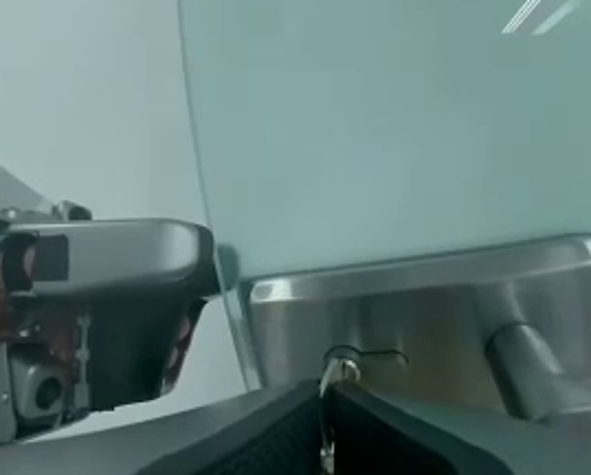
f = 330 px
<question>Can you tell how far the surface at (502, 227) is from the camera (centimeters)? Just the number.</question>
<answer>11.8</answer>
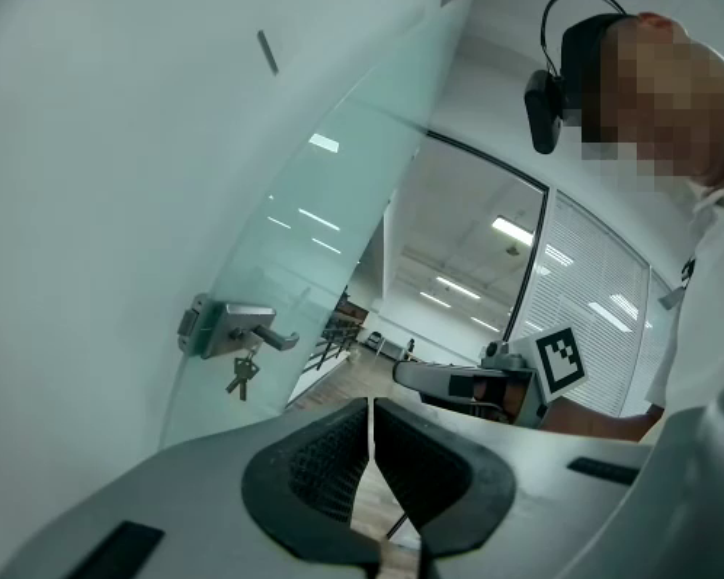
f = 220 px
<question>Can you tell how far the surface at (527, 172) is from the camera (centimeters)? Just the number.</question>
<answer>105.8</answer>
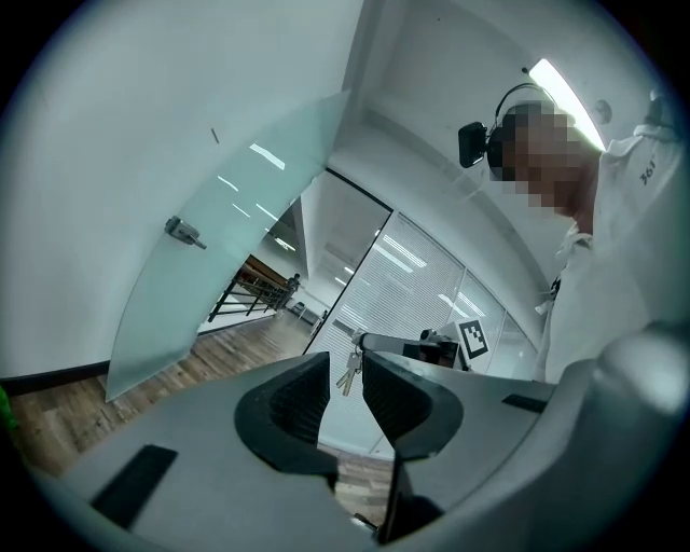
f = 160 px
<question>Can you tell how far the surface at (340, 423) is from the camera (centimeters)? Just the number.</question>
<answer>121.2</answer>
